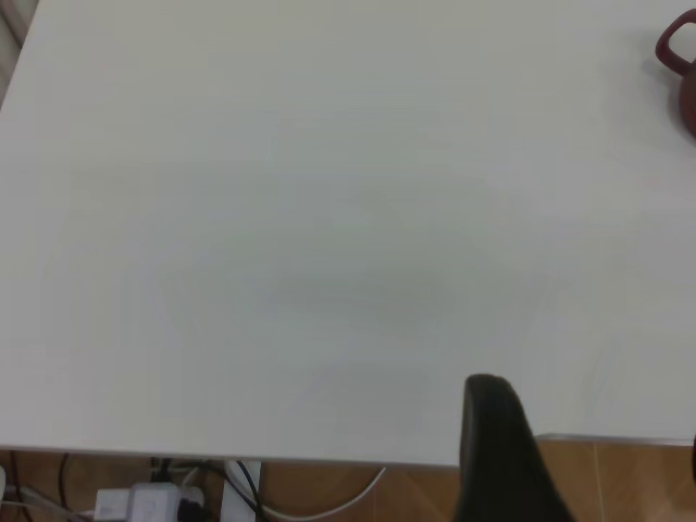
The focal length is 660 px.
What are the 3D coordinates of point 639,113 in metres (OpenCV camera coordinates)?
(0.243, -0.133, 0.574)

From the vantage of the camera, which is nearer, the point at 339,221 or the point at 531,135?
the point at 339,221

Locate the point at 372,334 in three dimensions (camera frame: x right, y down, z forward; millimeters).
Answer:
(12, 48, 488)

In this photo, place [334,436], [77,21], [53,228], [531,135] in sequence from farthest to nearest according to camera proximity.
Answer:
[77,21], [531,135], [53,228], [334,436]

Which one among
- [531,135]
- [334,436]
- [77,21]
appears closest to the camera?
[334,436]

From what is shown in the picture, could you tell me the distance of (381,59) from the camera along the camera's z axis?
1.959 feet

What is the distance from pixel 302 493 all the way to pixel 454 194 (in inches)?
32.25

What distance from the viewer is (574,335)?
0.490 m

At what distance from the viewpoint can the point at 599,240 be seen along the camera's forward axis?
0.522m

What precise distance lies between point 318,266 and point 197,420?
0.466ft

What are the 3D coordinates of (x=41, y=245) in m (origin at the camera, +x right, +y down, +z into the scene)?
(-0.241, -0.018, 0.517)

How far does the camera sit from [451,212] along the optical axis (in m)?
0.532

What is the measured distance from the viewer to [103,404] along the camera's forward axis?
0.466 metres

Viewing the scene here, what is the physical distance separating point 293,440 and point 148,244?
7.51 inches

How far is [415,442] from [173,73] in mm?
377

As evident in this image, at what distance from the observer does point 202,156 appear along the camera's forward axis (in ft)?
1.811

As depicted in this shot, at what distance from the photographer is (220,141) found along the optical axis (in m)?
0.559

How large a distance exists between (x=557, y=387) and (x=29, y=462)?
108.1cm

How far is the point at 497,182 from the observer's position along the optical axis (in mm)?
544

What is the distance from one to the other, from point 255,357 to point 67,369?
0.431 feet

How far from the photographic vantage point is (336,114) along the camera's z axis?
572 mm

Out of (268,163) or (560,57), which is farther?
(560,57)

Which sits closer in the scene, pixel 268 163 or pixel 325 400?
pixel 325 400
